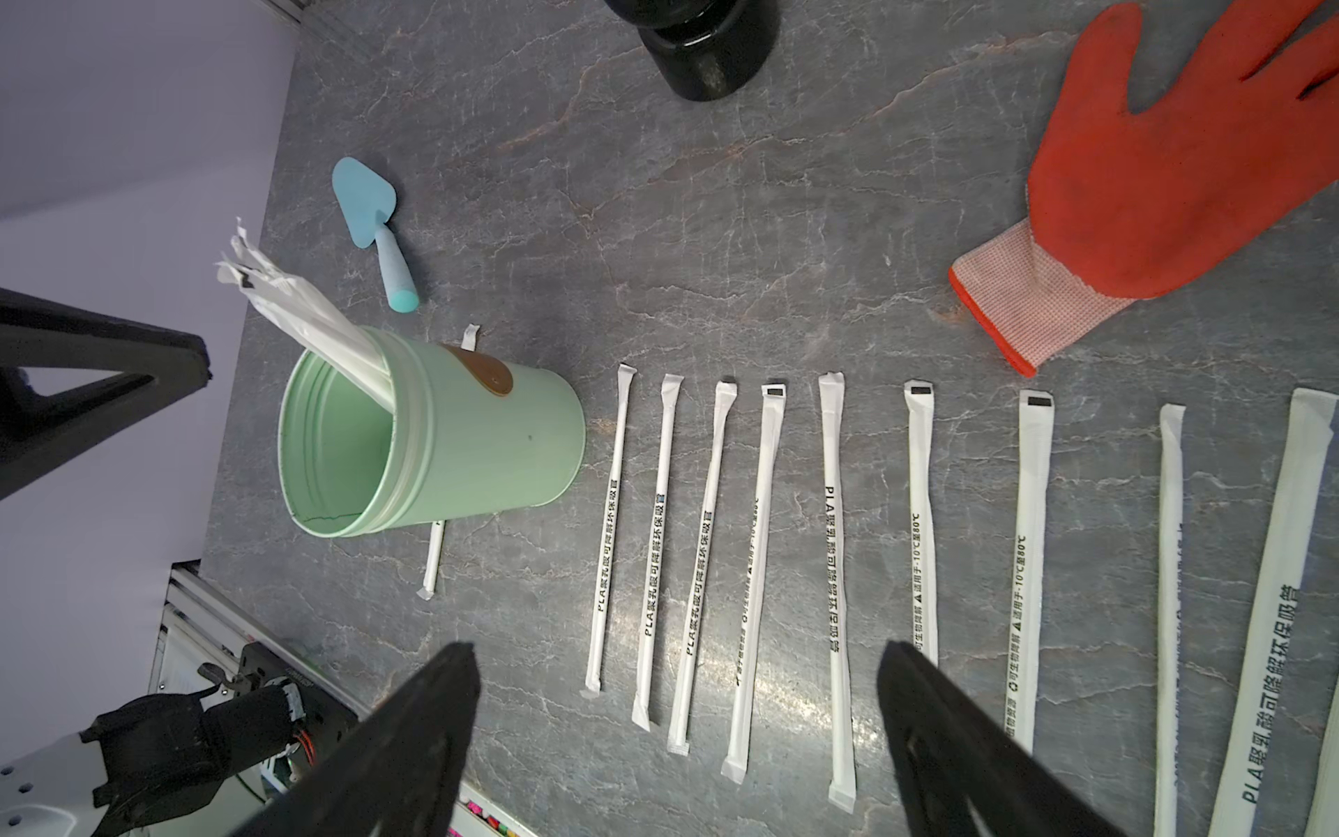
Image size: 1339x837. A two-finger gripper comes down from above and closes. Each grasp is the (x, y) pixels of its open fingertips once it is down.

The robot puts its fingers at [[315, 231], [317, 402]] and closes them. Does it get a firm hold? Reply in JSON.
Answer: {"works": true}

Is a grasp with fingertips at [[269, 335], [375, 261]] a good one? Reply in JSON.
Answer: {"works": false, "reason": "off_balance"}

